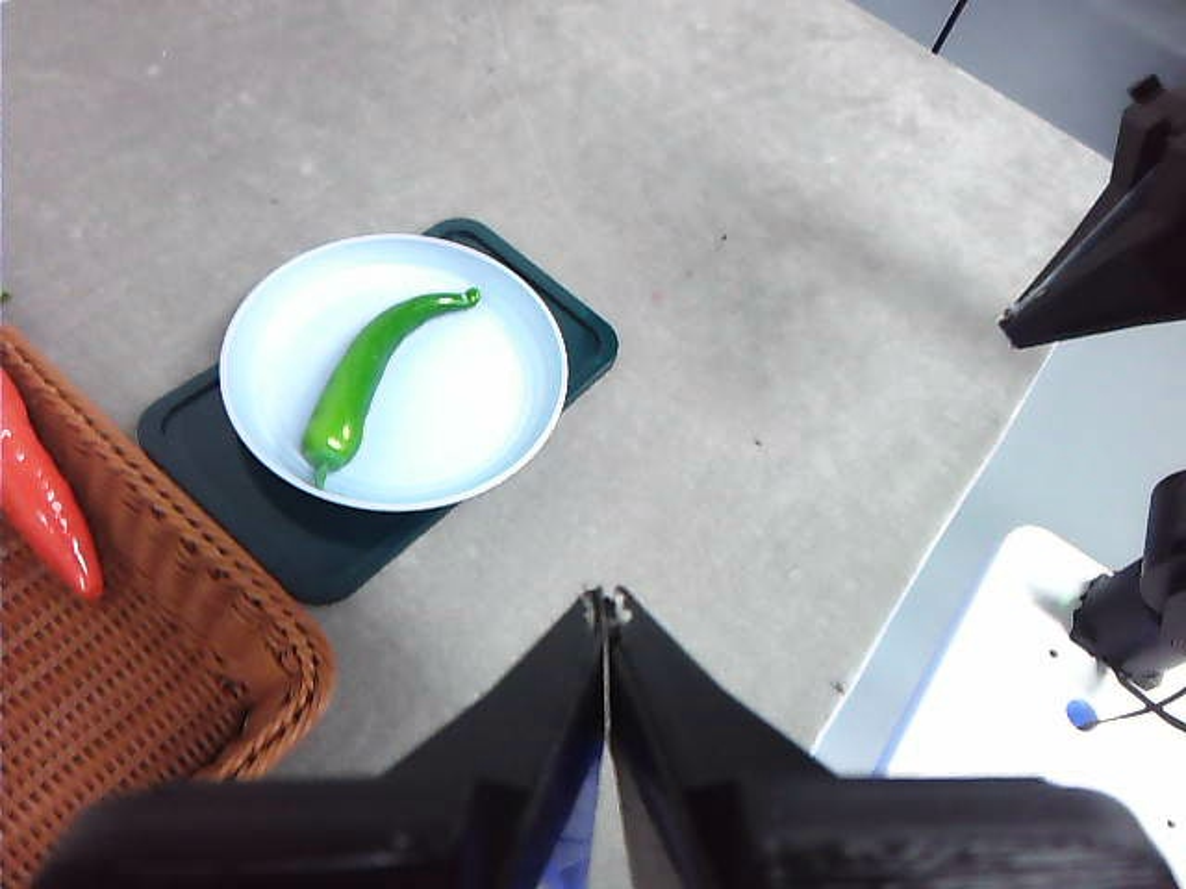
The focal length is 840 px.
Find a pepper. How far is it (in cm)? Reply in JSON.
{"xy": [330, 439], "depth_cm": 47.5}
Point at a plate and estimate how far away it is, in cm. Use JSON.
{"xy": [467, 402], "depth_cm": 53.0}
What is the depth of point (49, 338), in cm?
50.5
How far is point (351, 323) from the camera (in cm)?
54.5
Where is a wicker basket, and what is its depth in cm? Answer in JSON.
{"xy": [195, 671], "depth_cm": 41.3}
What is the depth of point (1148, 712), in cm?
50.1
